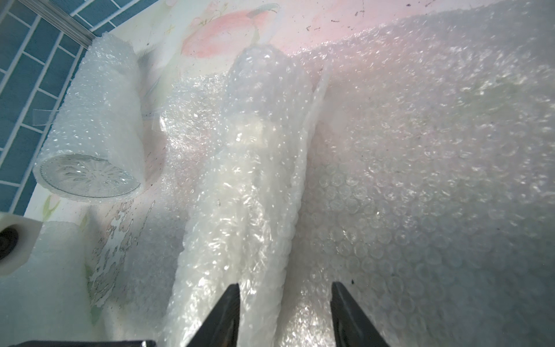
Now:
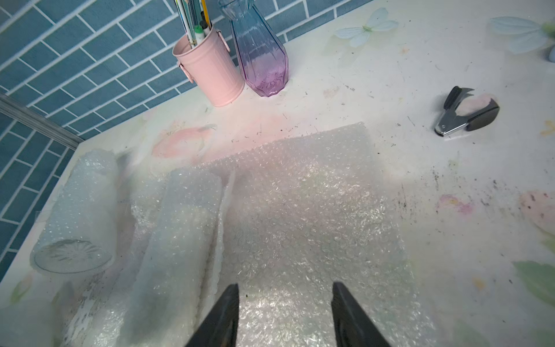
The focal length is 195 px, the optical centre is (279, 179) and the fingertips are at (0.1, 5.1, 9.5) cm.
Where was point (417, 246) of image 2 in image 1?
out of view
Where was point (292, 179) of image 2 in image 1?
[448, 91]
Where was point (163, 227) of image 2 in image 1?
[218, 151]
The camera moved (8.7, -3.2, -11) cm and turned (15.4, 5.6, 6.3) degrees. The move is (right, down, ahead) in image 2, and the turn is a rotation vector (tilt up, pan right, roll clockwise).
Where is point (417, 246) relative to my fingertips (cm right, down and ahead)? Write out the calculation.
In image 1: out of view, so can't triangulate
Estimated depth ≈ 19.5 cm
Right of the camera ≈ 13.8 cm
Down from the camera ≈ 6.2 cm
From the fingertips = (right, down, depth) - fingertips = (13.8, 6.2, 19.5) - (0.1, 5.1, 9.5) = (13.7, 1.1, 10.0) cm
If I closed now, would that point be between the fingertips? no
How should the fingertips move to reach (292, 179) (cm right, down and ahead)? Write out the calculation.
In image 1: (448, 91)
Lens distortion: small
With the camera's turn undone = (448, 91) rotated by (-15.4, -5.6, -6.3) degrees = (399, 138)
Disparity in x = 399 - 292 = 107 px
Pixels from centre = 399 - 279 = 120 px
Depth = (focal length · move right - pixels from centre · move ahead) / disparity = (195 · 8.7 - 120 · (-11)) / 107 = (1696.5 - (-1320)) / 107 = 3016.5 / 107 = 28.2 cm
Right of the camera = (x - centre x) · depth / focal length = (292 - 279) · 28.2 / 195 = 1.9 cm
Down from the camera = (y - centre y) · depth / focal length = (179 - 179) · 28.2 / 195 = 0.0 cm
From the fingertips = (right, down, depth) - fingertips = (1.9, 0.0, 28.2) - (0.1, 5.1, 9.5) = (1.8, -5.1, 18.7) cm
If I closed now, would that point be between the fingertips? no
